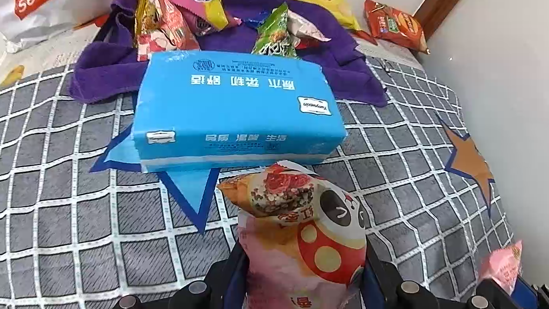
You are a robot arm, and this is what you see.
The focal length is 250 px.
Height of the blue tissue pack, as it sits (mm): 58
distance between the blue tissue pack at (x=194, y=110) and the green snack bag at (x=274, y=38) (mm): 153
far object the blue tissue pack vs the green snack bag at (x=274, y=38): green snack bag
